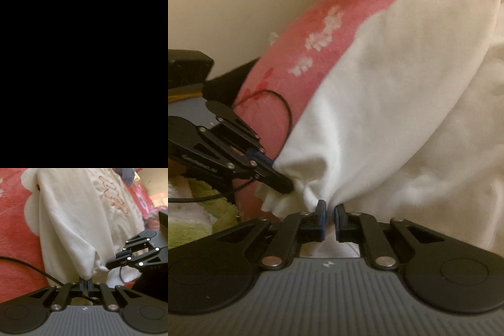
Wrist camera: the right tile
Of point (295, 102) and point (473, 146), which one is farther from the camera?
point (295, 102)
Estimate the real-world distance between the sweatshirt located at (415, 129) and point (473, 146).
6.9 cm
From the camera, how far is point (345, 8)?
27.9 cm
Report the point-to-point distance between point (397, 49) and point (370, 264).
24.5 cm
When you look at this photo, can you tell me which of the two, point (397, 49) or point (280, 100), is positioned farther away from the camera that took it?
point (280, 100)
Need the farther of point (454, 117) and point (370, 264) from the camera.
point (454, 117)
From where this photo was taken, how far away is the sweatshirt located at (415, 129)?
18.5 cm
